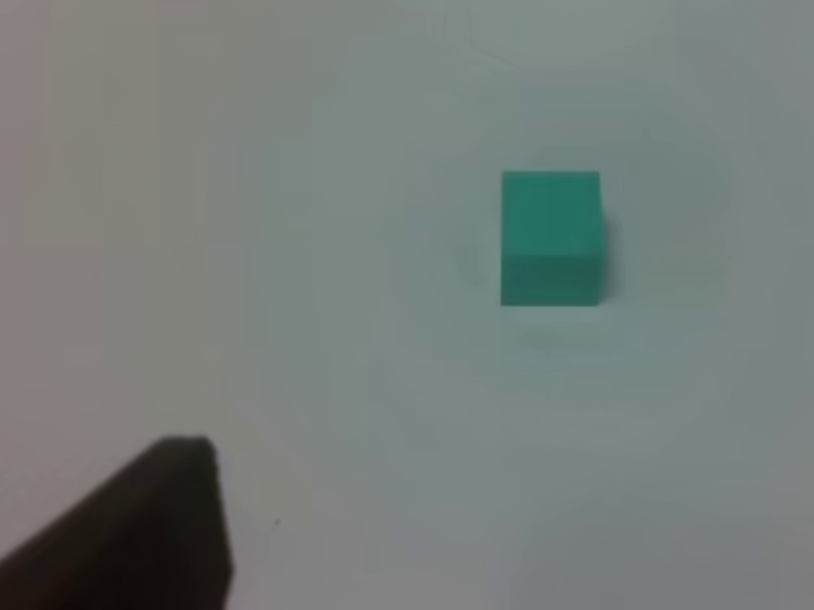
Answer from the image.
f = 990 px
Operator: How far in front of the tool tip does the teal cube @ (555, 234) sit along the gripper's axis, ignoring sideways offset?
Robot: about 25.5 centimetres
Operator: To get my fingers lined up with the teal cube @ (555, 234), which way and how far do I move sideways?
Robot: 1.8 centimetres to the right
